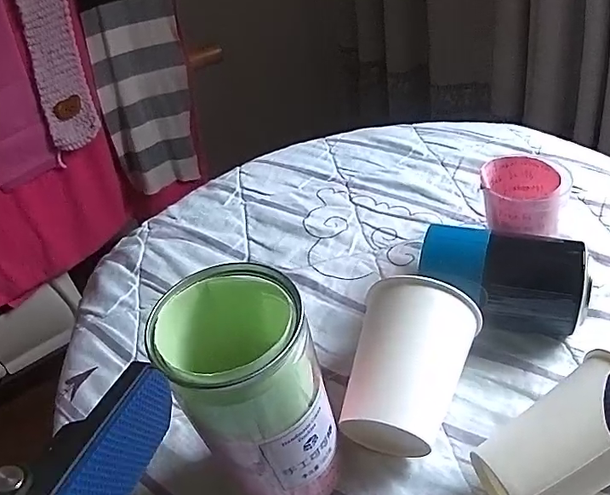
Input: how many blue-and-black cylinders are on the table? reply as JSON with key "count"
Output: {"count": 1}
Input: How far off is the white paper cup located at column 545, row 451 from the spot at pixel column 27, row 400 (centimetres)? Just the number.
Output: 135.3
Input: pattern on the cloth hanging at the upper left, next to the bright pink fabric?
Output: Grey and white stripes
Input: Guess how far the white paper cup located at column 545, row 451 is from the lens. I need it in centimetres. Just the number.
Output: 21.2
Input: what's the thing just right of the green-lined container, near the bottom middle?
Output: It's a plain white paper cup.
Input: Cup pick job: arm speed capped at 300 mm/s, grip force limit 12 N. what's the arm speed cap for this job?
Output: The arm speed is capped at 300 mm/s.
